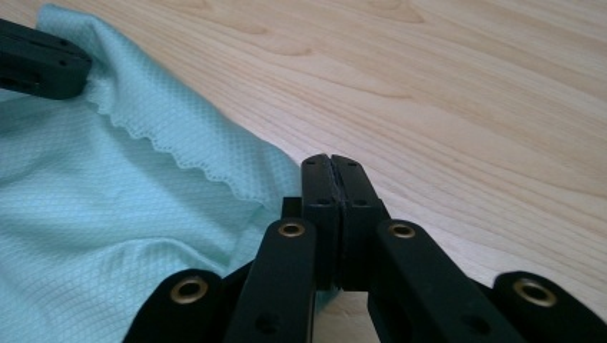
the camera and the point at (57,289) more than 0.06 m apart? yep
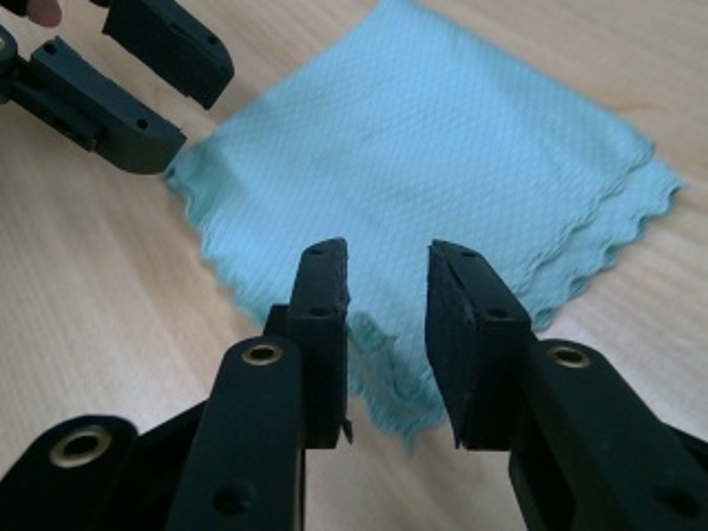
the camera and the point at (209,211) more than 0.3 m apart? nope
